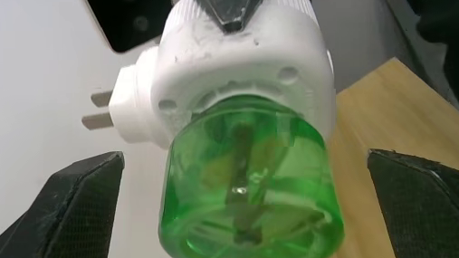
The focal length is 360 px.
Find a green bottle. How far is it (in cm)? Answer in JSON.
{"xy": [250, 209], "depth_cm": 7.9}
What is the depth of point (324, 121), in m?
0.104
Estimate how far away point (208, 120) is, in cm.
9.3
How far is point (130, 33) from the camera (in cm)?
18.6
